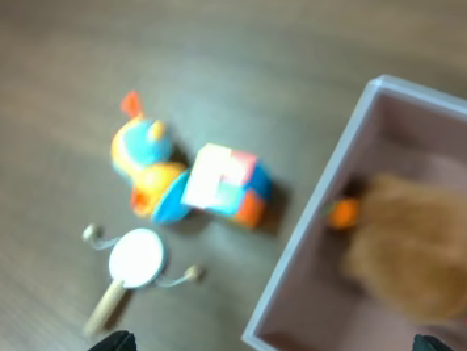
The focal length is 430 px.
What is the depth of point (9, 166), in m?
0.465
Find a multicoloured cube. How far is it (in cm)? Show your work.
Location: (228, 186)
Edges: (192, 169), (269, 198)
Apparent size = √((269 - 192)² + (198 - 169)²) = 82 px
True size ≈ 6.9 cm
Distance = focal length × true size / apparent size = 430 × 6.9 / 82 = 36.2 cm
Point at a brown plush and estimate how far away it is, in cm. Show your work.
Location: (429, 233)
Edges: (407, 316), (442, 188)
Apparent size = √((442 - 407)² + (316 - 188)²) = 133 px
True size ≈ 8.6 cm
Distance = focal length × true size / apparent size = 430 × 8.6 / 133 = 27.8 cm
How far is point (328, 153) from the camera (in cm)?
37.8
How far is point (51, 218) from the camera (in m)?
0.434
